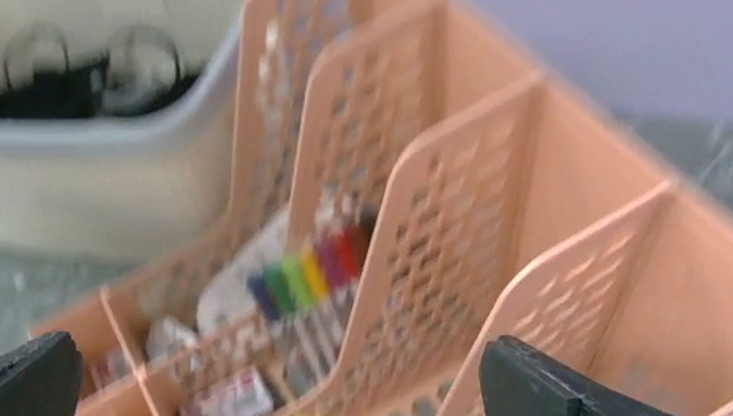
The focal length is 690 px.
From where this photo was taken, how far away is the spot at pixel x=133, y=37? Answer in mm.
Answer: 726 millimeters
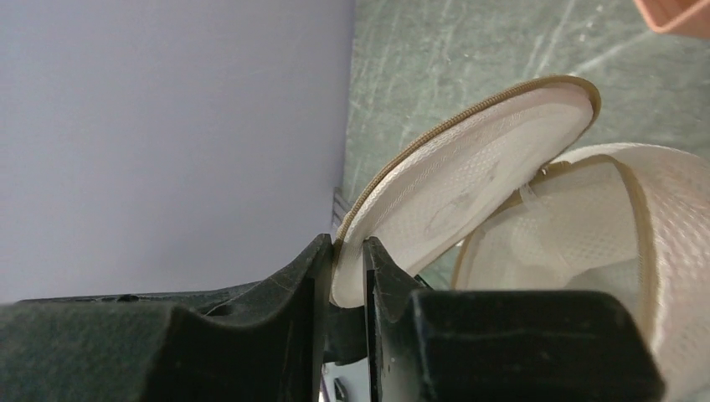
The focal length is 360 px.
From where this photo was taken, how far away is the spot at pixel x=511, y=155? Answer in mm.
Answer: 162 millimeters
